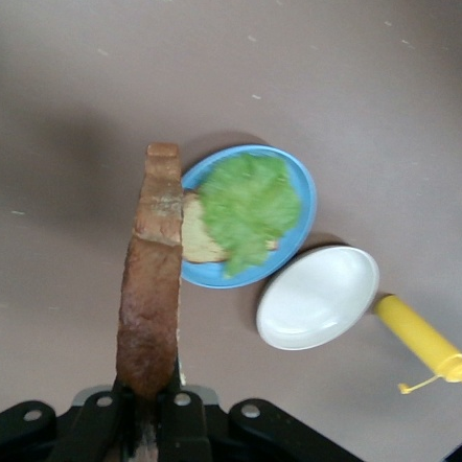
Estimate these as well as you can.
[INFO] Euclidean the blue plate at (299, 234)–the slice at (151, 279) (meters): 0.445
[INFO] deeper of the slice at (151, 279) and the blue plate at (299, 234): blue plate
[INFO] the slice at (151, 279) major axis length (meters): 0.091
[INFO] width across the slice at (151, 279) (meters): 0.017
